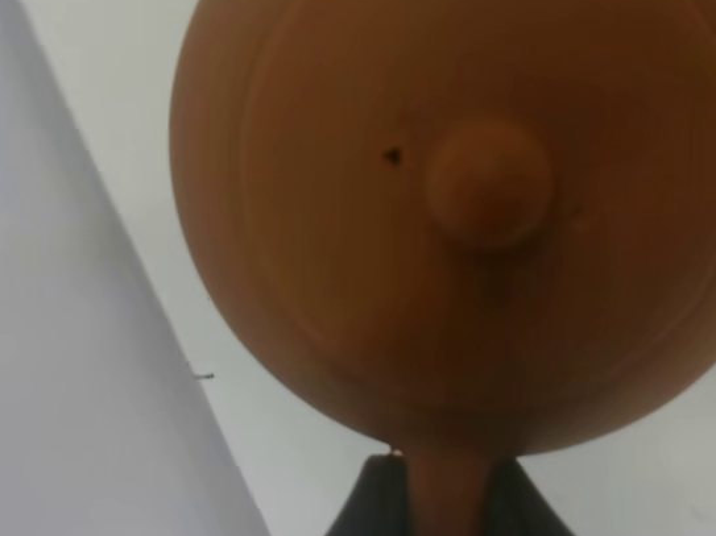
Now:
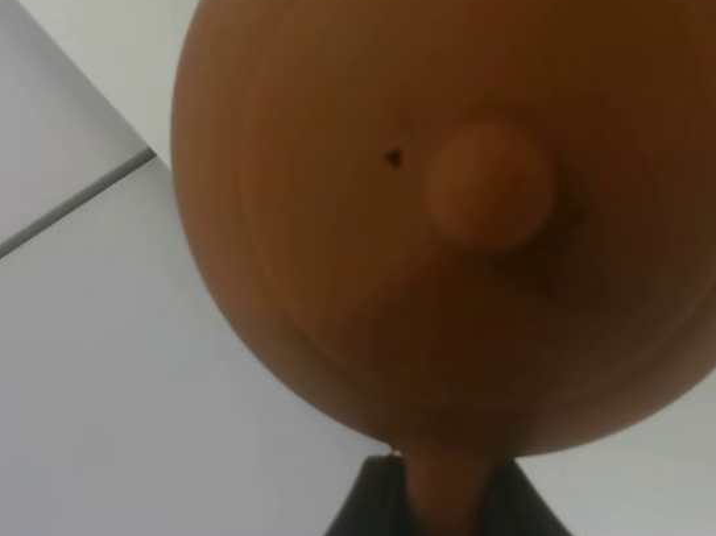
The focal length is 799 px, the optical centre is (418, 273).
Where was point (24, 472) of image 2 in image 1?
out of view
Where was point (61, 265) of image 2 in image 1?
out of view
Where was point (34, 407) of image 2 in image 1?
out of view
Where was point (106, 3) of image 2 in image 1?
out of view
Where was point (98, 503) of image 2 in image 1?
out of view
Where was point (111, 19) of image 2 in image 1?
out of view
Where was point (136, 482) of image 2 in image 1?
out of view
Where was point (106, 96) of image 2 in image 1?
out of view
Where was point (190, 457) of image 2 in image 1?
out of view
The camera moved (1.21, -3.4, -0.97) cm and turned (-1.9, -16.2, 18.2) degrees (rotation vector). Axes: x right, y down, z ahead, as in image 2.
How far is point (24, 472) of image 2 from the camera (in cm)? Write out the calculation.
Match in image 1: out of view, so can't triangulate
Depth by eye ≈ 28.4 cm
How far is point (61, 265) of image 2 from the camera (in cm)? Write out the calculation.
Match in image 1: out of view, so can't triangulate
Depth by eye ≈ 28.6 cm
